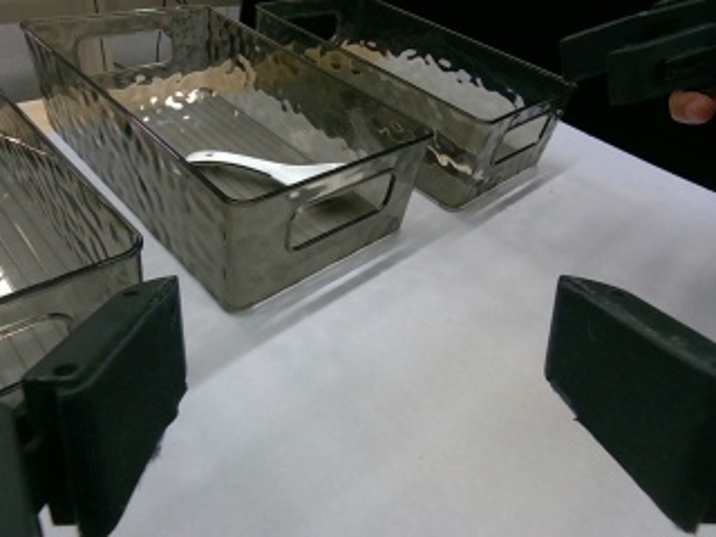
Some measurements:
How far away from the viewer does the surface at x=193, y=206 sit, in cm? Looks like 24.2 cm.
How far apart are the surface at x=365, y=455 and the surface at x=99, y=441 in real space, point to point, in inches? roughly 6.9 in
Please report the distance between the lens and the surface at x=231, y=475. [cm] 20.2 cm from the camera.
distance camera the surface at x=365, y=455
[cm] It's roughly 22.2 cm from the lens.
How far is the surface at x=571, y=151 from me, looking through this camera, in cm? Looks like 51.1 cm.
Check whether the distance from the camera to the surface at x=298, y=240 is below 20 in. yes
